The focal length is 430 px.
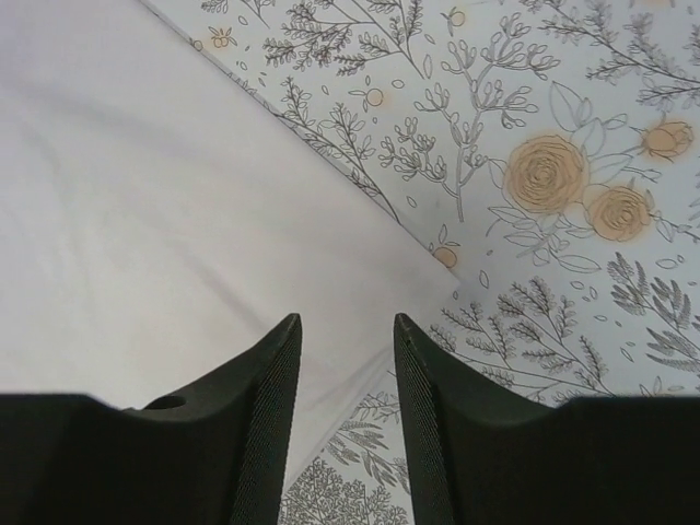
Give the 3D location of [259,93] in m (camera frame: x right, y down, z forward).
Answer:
(-0.051, -0.098, 0.241)

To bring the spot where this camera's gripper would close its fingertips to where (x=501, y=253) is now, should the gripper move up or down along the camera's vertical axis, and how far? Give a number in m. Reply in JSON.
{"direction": "up", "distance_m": 0.027}

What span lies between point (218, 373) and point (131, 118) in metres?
0.23

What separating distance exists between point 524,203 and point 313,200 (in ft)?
0.37

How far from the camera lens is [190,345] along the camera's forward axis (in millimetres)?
283

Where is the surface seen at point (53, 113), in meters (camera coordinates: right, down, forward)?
(-0.191, -0.099, 0.273)

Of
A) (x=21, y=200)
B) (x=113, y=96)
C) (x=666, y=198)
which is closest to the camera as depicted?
(x=666, y=198)

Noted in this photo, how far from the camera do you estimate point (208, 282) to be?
0.27m

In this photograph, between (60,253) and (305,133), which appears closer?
(305,133)

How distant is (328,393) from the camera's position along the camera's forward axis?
0.875 feet

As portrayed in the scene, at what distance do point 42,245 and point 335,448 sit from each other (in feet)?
0.80

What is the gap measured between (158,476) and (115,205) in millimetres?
270

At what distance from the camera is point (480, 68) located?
21.4 cm

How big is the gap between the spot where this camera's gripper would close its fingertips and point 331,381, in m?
0.13

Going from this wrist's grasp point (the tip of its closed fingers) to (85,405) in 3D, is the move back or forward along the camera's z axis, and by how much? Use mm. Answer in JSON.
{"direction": "back", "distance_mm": 115}

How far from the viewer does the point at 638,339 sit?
22.1 centimetres

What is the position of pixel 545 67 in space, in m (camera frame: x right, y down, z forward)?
(0.095, -0.098, 0.208)

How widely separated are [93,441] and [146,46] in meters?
0.28

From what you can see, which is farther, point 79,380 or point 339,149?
point 79,380

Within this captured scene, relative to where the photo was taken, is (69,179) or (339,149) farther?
(69,179)

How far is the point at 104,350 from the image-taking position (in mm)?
300

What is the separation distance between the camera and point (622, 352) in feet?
0.73

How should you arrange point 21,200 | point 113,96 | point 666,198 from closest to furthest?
point 666,198
point 113,96
point 21,200

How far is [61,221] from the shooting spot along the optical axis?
287 mm

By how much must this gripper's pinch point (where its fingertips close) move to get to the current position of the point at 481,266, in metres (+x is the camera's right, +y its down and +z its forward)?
(0.072, -0.020, 0.083)

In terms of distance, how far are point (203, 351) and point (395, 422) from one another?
0.13 metres

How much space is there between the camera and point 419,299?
243mm
